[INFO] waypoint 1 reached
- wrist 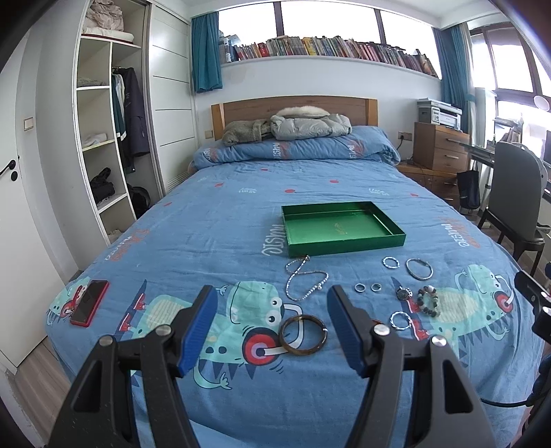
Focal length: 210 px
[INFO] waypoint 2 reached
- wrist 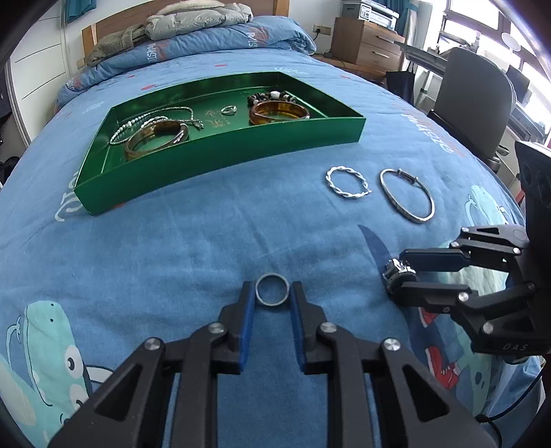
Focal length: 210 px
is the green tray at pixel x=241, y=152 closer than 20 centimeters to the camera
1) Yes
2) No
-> 1)
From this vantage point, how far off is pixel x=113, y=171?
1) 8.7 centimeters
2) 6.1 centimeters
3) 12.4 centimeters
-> 3)
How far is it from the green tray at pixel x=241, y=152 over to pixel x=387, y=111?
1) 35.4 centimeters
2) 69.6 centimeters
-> 1)
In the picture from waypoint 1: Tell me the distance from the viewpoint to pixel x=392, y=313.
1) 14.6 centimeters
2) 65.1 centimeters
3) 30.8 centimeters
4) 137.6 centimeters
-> 3)
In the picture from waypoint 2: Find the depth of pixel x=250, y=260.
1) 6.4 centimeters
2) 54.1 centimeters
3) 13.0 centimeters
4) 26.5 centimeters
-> 3)
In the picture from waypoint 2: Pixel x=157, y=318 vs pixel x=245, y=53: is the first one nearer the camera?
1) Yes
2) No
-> 1)
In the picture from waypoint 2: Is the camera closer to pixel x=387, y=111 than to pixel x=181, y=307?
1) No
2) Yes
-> 1)
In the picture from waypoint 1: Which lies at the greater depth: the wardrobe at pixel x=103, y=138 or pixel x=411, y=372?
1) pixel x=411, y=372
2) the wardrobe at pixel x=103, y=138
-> 2)
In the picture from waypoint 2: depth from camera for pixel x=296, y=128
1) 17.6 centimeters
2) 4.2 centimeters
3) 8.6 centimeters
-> 1)
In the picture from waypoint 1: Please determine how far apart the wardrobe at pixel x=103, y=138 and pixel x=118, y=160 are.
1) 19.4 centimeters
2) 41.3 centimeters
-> 1)
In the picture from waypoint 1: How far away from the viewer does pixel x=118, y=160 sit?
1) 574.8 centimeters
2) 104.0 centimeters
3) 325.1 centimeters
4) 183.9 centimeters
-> 2)
